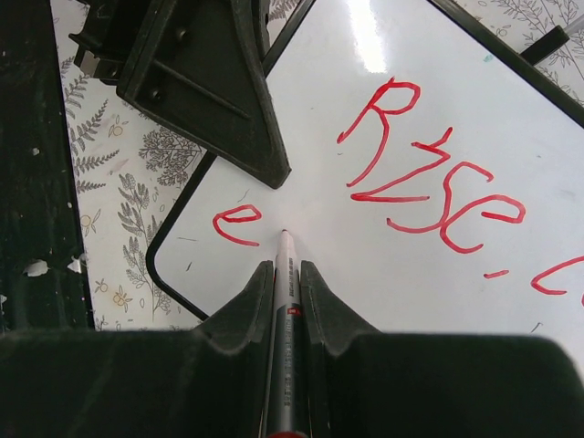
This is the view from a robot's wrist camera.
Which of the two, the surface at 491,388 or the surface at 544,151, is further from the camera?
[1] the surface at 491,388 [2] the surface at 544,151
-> [2] the surface at 544,151
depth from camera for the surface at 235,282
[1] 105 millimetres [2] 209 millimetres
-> [2] 209 millimetres
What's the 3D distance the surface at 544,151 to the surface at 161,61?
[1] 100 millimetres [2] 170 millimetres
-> [2] 170 millimetres
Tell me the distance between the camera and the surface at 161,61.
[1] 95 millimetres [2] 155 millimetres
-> [2] 155 millimetres
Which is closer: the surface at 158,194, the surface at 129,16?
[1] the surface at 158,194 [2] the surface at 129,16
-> [2] the surface at 129,16
